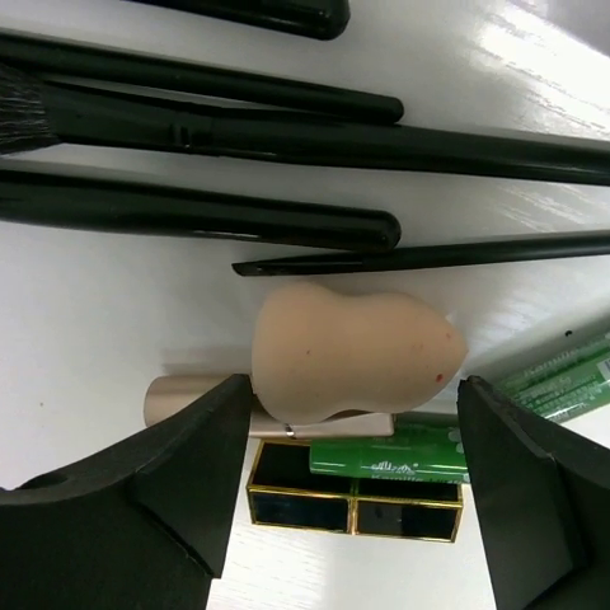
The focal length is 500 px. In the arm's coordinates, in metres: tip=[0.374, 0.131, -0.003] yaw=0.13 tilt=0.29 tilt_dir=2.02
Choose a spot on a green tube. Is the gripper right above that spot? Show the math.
Green tube: pixel (385, 459)
Where the gripper would land: (353, 383)
Gap right in the image ~ 0.010 m
Gap up in the image ~ -0.032 m
Image right, in the arm's axes = (cos(yaw), sin(yaw)) = (cos(0.13), sin(0.13)) = (0.992, 0.130)
Image up, in the arm's axes = (-sin(yaw), cos(yaw)) = (-0.130, 0.992)
Move = gap right * image right + gap up * image up = 0.010 * (0.992, 0.130) + (-0.032) * (-0.130, 0.992) = (0.014, -0.030) m
Target = tip + move = (0.374, 0.131) + (0.014, -0.030) = (0.388, 0.101) m
Length of the move = sqrt(0.014**2 + (-0.030)**2) = 0.033 m
Lined up (within 0.02 m)? 0.033 >= 0.02, so no
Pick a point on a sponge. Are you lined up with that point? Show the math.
Sponge: pixel (353, 350)
Where the gripper would land: (353, 383)
Gap right in the image ~ 0.002 m
Gap up in the image ~ 0.022 m
Image right, in the arm's axes = (cos(yaw), sin(yaw)) = (cos(0.13), sin(0.13)) = (0.992, 0.130)
Image up, in the arm's axes = (-sin(yaw), cos(yaw)) = (-0.130, 0.992)
Move = gap right * image right + gap up * image up = 0.002 * (0.992, 0.130) + 0.022 * (-0.130, 0.992) = (-0.001, 0.022) m
Target = tip + move = (0.374, 0.131) + (-0.001, 0.022) = (0.373, 0.153) m
Length of the move = sqrt((-0.001)**2 + 0.022**2) = 0.022 m
Lined up (within 0.02 m)? 0.022 >= 0.02, so no
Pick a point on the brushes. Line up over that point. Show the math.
Brushes: pixel (329, 141)
Where the gripper would land: (353, 383)
Gap right in the image ~ -0.005 m
Gap up in the image ~ 0.068 m
Image right, in the arm's axes = (cos(yaw), sin(yaw)) = (cos(0.13), sin(0.13)) = (0.992, 0.130)
Image up, in the arm's axes = (-sin(yaw), cos(yaw)) = (-0.130, 0.992)
Move = gap right * image right + gap up * image up = -0.005 * (0.992, 0.130) + 0.068 * (-0.130, 0.992) = (-0.014, 0.067) m
Target = tip + move = (0.374, 0.131) + (-0.014, 0.067) = (0.360, 0.198) m
Length of the move = sqrt((-0.014)**2 + 0.067**2) = 0.068 m
Already lined up (within 0.02 m)? 0.068 >= 0.02, so no
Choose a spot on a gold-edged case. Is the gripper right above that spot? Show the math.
Gold-edged case: pixel (353, 502)
Where the gripper would land: (353, 383)
Gap right in the image ~ 0.000 m
Gap up in the image ~ -0.048 m
Image right, in the arm's axes = (cos(yaw), sin(yaw)) = (cos(0.13), sin(0.13)) = (0.992, 0.130)
Image up, in the arm's axes = (-sin(yaw), cos(yaw)) = (-0.130, 0.992)
Move = gap right * image right + gap up * image up = 0.000 * (0.992, 0.130) + (-0.048) * (-0.130, 0.992) = (0.006, -0.048) m
Target = tip + move = (0.374, 0.131) + (0.006, -0.048) = (0.380, 0.083) m
Length of the move = sqrt(0.006**2 + (-0.048)**2) = 0.048 m
Lined up (within 0.02 m)? 0.048 >= 0.02, so no
